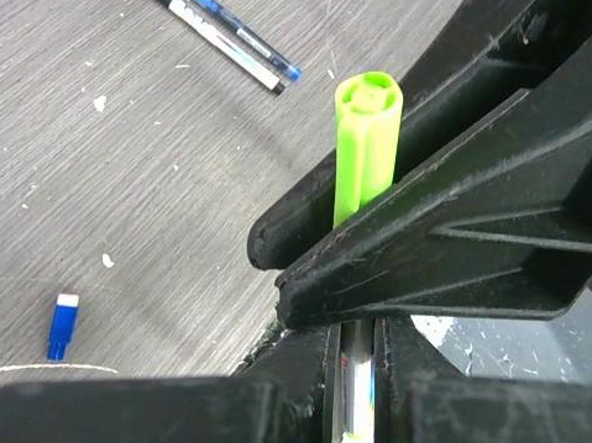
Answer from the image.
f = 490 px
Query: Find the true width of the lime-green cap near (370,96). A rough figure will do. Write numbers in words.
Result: One centimetre
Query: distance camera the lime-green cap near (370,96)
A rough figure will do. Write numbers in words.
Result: Nine centimetres
